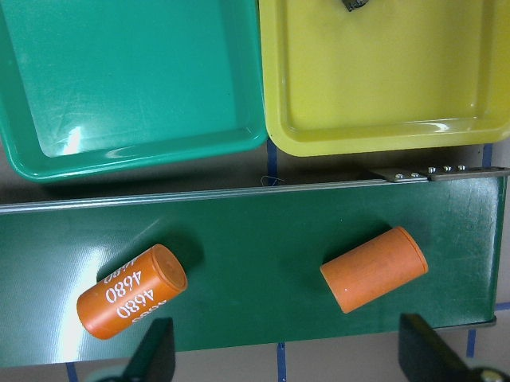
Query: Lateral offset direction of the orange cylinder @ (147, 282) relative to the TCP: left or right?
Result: left
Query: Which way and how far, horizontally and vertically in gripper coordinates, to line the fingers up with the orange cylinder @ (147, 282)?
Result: 10.0 cm left; 2.7 cm down
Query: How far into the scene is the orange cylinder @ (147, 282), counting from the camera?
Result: ~29.5 cm
